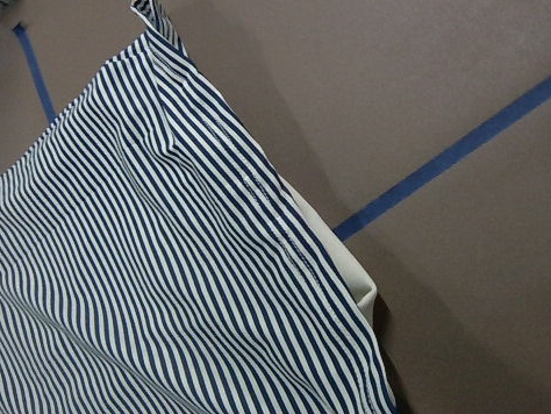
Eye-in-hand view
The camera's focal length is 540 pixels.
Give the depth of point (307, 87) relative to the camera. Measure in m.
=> 0.346 m
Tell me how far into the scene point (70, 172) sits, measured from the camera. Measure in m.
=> 0.422 m
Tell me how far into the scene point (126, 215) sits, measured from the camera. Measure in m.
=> 0.391 m
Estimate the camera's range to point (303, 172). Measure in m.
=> 0.336 m
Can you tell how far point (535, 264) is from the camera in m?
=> 0.262 m
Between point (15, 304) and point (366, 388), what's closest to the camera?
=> Point (366, 388)
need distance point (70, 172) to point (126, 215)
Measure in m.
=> 0.068 m
